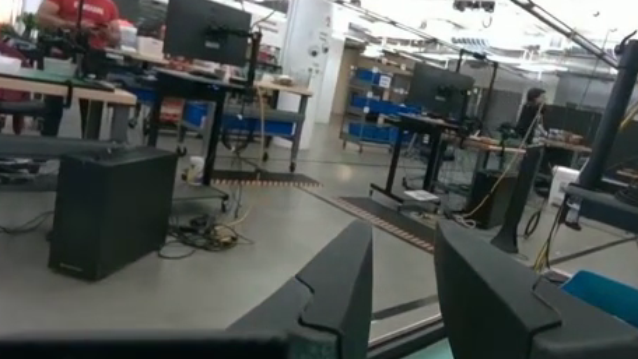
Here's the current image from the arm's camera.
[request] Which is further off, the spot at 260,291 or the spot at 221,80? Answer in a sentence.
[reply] Between the spot at 260,291 and the spot at 221,80, the object deeper in the scene is the spot at 221,80.
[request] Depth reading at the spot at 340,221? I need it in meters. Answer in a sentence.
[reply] The camera is separated from the spot at 340,221 by 3.82 m.
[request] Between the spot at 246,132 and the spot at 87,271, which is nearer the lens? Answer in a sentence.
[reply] Comparing the spot at 87,271 with the spot at 246,132, the nearer to the camera is the spot at 87,271.
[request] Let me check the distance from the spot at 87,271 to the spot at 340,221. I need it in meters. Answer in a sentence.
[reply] A straight line from the spot at 87,271 to the spot at 340,221 would be 2.01 m long.
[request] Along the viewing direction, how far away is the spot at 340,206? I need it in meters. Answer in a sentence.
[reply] Relative to the camera, the spot at 340,206 sits at a depth of 4.24 m.
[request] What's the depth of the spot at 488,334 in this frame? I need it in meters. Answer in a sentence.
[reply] By my estimate, the spot at 488,334 is 0.07 m from the camera.
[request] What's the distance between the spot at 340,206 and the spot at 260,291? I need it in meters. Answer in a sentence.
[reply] A string stretched from the spot at 340,206 to the spot at 260,291 would measure 1.89 m.
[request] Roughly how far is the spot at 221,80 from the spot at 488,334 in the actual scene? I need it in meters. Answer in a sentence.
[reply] The segment joining the spot at 221,80 and the spot at 488,334 has a length of 3.33 m.
